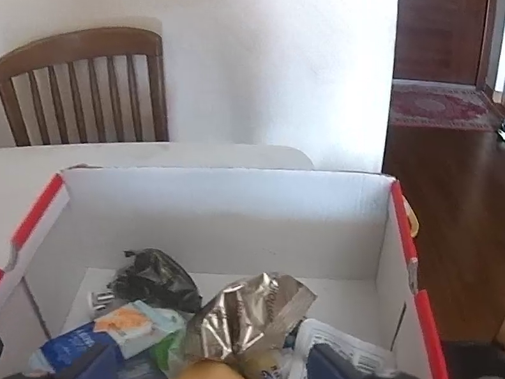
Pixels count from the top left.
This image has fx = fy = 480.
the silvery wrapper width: 4.5 cm.
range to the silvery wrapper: 28.3 cm.
